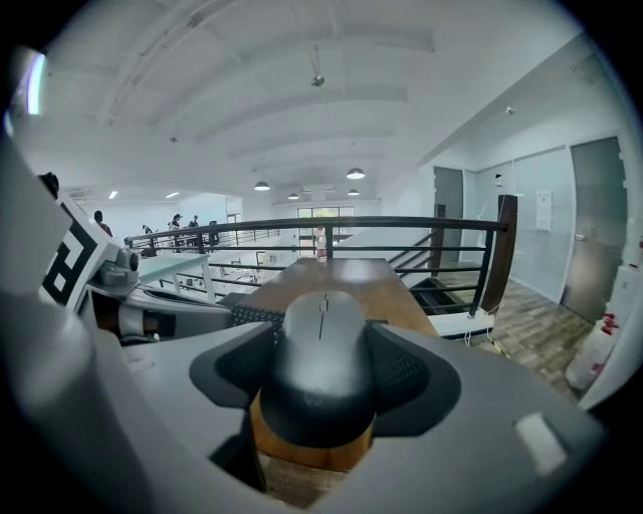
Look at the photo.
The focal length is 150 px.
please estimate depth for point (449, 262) Approx. 3223 mm
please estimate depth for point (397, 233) Approx. 2379 mm
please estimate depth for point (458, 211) Approx. 3006 mm
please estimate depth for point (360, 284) Approx. 616 mm
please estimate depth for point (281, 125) Approx. 3293 mm
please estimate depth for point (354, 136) Approx. 3785 mm
